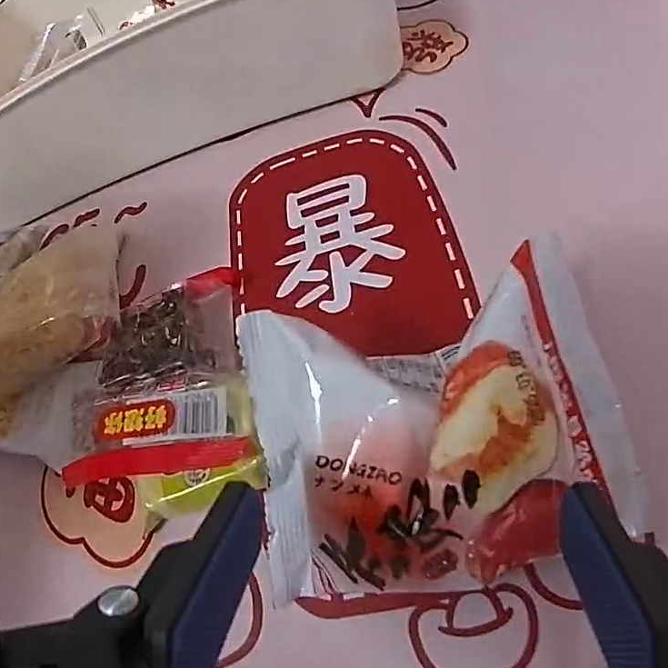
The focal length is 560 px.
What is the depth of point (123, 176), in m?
0.269
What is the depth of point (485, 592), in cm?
15.6
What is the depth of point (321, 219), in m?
0.231
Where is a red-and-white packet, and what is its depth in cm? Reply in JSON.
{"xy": [415, 472], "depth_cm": 12.8}
